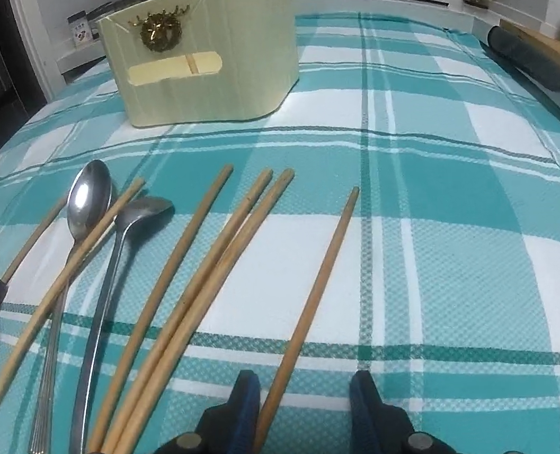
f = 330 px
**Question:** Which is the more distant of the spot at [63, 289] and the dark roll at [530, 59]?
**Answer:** The dark roll at [530, 59].

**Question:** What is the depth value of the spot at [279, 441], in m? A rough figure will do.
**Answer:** ~0.10 metres.

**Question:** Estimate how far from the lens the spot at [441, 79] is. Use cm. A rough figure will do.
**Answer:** ~32 centimetres.

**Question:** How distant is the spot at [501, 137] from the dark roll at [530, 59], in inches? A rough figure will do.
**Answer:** ~9 inches.

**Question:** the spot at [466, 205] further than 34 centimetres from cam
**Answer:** No.

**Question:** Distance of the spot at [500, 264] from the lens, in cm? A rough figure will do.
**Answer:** ~14 centimetres.

